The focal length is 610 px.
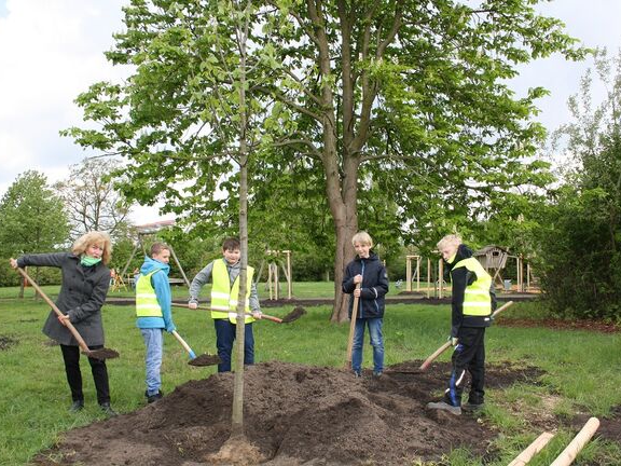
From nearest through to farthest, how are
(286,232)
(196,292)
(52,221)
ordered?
(196,292), (286,232), (52,221)

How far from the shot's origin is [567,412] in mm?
5808

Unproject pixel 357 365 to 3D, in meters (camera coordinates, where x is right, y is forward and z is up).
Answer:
(0.58, 7.51, -1.64)

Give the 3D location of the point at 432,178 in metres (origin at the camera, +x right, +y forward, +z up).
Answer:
(2.78, 13.74, 1.24)

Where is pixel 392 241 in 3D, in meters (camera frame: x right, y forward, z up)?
(2.01, 14.73, -0.20)

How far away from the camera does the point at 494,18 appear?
14243 millimetres

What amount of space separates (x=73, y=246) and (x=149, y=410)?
1.89m

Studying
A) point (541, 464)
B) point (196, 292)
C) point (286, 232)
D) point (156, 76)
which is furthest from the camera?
point (286, 232)

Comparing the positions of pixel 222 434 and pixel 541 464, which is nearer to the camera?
pixel 541 464

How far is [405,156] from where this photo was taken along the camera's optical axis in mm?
14164

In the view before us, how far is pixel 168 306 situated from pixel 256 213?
7.39 meters

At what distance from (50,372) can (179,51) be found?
18.8 ft

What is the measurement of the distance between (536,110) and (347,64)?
15.0 feet

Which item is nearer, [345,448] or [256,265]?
[345,448]

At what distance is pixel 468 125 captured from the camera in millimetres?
14565

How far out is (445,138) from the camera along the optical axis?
42.5 ft

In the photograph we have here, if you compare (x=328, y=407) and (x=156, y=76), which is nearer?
(x=328, y=407)

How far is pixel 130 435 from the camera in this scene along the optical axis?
208 inches

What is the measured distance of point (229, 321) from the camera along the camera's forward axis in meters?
6.78

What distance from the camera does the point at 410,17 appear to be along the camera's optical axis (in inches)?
588

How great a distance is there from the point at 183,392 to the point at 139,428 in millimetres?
603

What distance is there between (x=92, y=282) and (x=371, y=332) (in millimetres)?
3286

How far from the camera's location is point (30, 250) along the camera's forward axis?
24.8 meters
